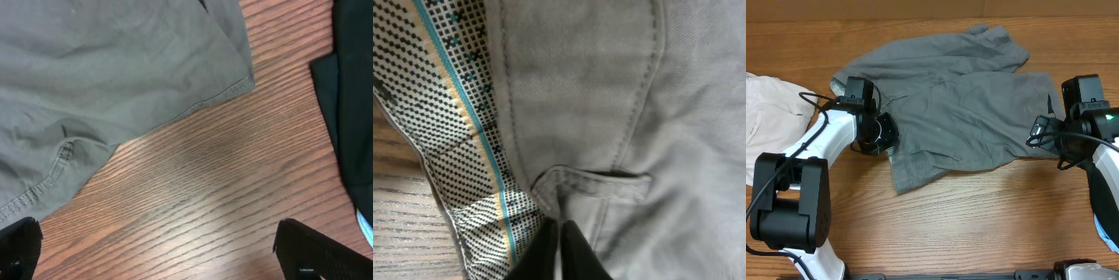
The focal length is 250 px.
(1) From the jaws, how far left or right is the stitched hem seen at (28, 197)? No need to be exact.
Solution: Left by 141 mm.
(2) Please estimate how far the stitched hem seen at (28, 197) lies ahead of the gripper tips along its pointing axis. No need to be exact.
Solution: 147 mm.
